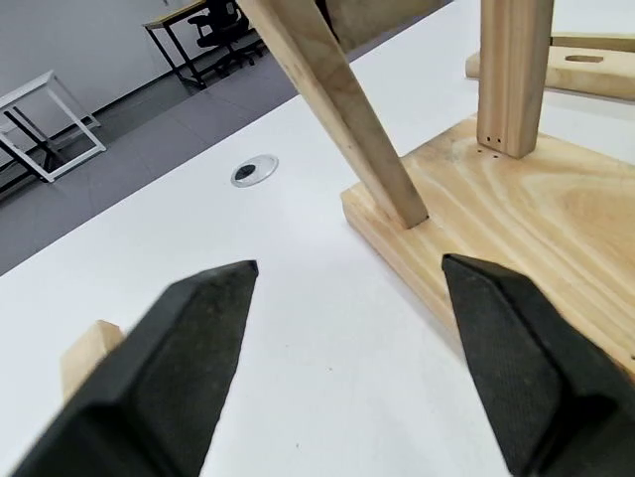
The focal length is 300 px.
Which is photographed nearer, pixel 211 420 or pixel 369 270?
pixel 211 420

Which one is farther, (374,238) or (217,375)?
(374,238)

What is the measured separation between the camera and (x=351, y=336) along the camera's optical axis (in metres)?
0.18

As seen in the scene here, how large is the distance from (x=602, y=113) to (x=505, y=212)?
17.6 centimetres

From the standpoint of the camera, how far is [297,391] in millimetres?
173

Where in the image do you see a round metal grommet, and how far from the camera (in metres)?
[255, 169], 0.355 metres

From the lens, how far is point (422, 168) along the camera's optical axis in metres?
0.22

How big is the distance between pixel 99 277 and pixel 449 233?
332 millimetres

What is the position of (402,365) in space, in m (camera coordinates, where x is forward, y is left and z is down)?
(0.162, -0.041, 0.060)

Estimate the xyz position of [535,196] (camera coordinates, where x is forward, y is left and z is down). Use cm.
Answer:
(17.6, -12.2, -3.4)

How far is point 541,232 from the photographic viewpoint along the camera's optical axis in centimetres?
16.0

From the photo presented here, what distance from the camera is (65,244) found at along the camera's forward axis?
36.8cm

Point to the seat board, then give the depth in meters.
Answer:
(536, 209), 0.170 meters

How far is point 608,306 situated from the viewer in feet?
0.42

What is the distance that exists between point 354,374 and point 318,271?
0.08 m

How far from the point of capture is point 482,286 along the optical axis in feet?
0.23

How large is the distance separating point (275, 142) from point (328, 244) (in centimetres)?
21.2

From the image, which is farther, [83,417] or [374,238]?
[374,238]

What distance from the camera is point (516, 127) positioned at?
189 mm
